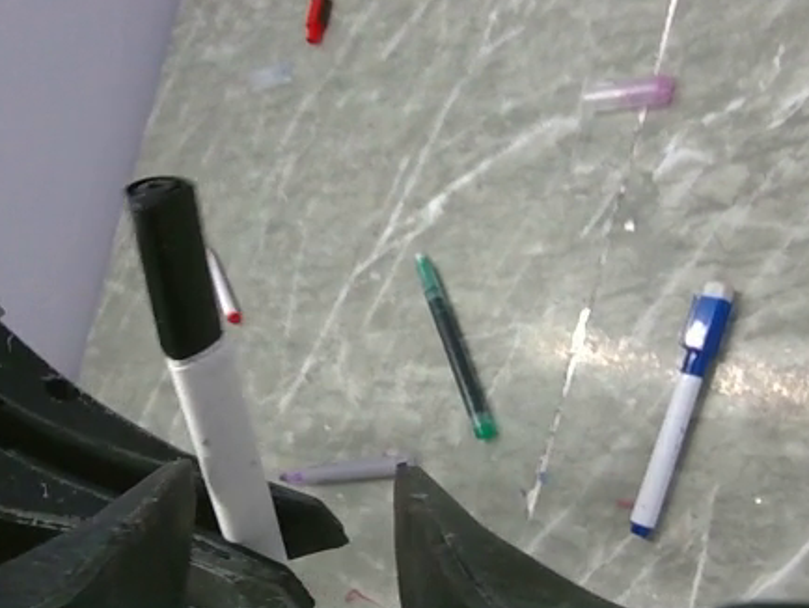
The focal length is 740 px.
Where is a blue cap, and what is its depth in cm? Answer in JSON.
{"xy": [707, 327], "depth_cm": 29.9}
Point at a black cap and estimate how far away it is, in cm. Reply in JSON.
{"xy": [166, 267], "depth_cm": 12.5}
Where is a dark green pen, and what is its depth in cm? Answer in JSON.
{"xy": [455, 345], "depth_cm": 39.5}
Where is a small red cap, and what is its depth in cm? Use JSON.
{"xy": [315, 13], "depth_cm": 53.2}
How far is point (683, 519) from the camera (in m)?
0.303
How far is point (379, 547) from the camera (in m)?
0.416
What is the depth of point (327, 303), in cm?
48.2
